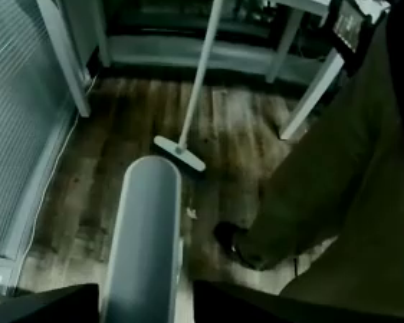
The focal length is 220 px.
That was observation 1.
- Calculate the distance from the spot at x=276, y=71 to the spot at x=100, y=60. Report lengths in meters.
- 1.159 meters
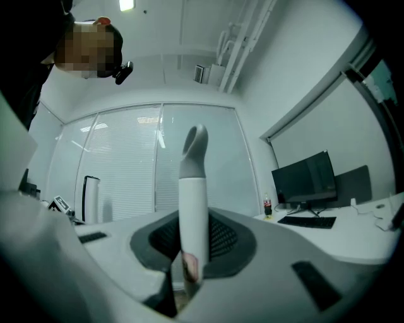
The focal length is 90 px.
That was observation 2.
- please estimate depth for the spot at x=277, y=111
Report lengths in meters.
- 0.868 meters
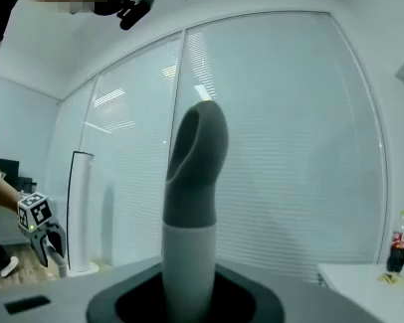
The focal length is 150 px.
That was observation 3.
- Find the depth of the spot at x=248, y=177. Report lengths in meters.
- 0.688 meters
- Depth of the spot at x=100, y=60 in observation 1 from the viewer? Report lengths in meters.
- 1.285 meters
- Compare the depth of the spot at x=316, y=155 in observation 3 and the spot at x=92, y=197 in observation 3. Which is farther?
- the spot at x=92, y=197 in observation 3
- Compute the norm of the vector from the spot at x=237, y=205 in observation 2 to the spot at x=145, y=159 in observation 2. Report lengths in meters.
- 1.092 meters
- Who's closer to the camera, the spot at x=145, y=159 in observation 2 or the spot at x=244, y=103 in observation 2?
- the spot at x=145, y=159 in observation 2
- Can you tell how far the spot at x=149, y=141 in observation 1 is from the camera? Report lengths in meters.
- 1.050 meters
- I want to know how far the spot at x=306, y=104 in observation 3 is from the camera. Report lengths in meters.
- 0.650 meters
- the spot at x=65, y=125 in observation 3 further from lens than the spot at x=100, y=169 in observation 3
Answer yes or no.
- yes
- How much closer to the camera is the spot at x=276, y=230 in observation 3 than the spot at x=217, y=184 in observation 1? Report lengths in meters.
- 0.420 meters
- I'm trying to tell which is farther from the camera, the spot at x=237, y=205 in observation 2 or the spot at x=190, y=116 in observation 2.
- the spot at x=190, y=116 in observation 2
